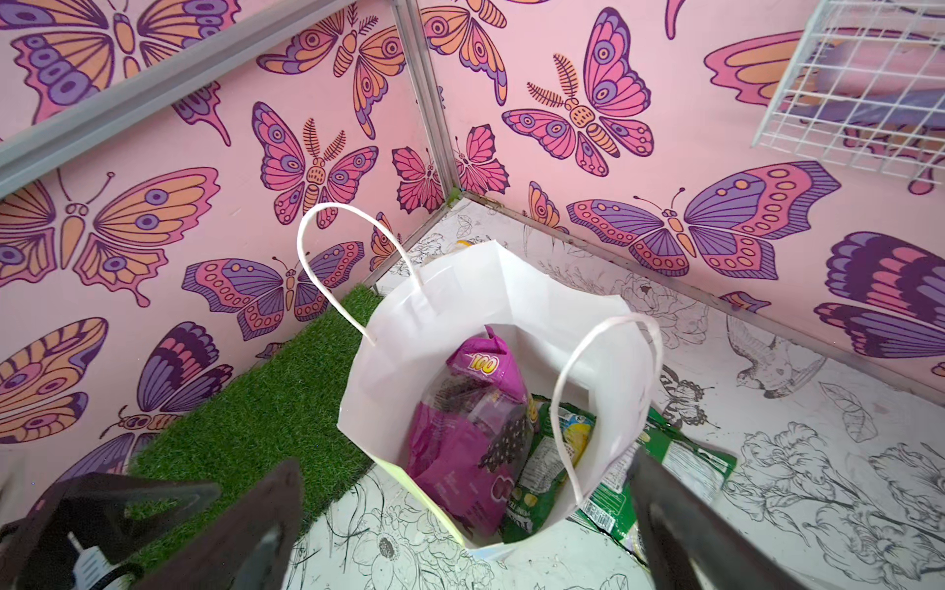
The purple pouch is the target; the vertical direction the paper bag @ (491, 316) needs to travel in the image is down.
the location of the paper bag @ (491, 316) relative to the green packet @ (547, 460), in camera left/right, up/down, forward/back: 60mm left, 147mm up and 17mm forward
